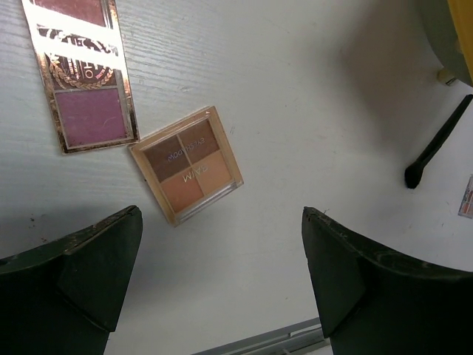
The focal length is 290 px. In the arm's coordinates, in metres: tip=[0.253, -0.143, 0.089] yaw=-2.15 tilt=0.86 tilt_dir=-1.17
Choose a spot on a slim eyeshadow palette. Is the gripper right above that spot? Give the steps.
Slim eyeshadow palette: pixel (186, 162)
Where the gripper would land: (168, 185)
Offset right in the picture ≈ 0.015 m
Offset up in the picture ≈ 0.016 m
Picture right, in the arm's axes = (cos(yaw), sin(yaw)) = (cos(-2.15), sin(-2.15)) = (-0.547, -0.837)
Picture up, in the arm's axes = (-sin(yaw), cos(yaw)) = (0.837, -0.547)
Move = offset right × picture right + offset up × picture up = 0.015 × (-0.547, -0.837) + 0.016 × (0.837, -0.547) = (0.005, -0.021) m
Target = tip + move = (0.253, -0.143) + (0.005, -0.021) = (0.258, -0.164) m
Distance to move = √(0.005² + (-0.021)²) = 0.022 m
Lined up (within 0.02 m)? 0.022 ≥ 0.02, so no
